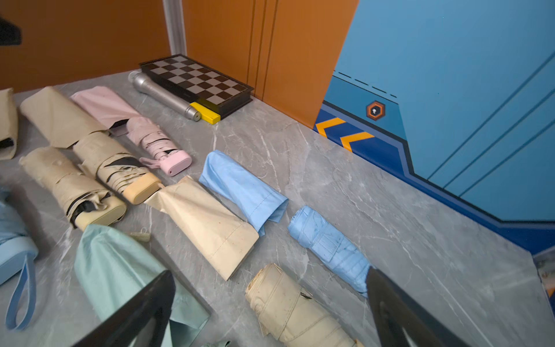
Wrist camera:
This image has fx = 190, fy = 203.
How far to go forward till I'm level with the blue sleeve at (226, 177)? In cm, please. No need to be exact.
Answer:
Around 25 cm forward.
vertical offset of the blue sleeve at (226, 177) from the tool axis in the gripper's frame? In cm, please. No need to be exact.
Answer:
You'd move 8 cm down.
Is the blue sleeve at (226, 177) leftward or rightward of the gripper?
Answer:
Going by the photo, left.
